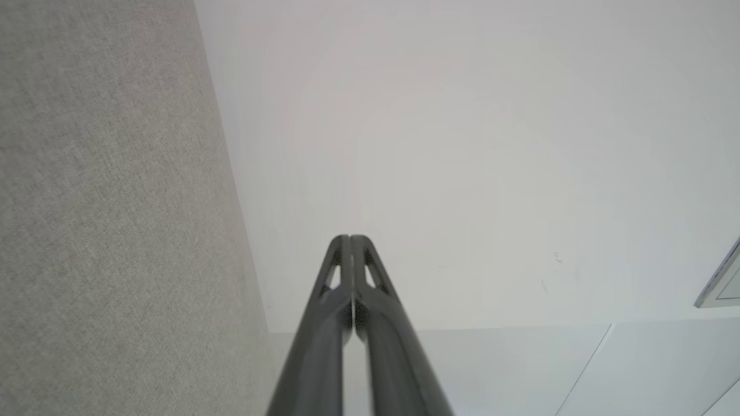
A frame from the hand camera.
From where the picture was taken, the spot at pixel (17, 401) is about fourteen centimetres away.
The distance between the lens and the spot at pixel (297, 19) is forty-seven centimetres.
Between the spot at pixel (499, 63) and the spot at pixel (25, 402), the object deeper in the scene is the spot at pixel (499, 63).
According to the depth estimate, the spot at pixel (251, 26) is forty-seven centimetres from the camera.
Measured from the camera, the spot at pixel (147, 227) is twenty-three centimetres away.
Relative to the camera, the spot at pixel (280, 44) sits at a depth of forty-nine centimetres.
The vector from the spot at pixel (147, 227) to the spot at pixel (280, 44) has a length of thirty-seven centimetres.
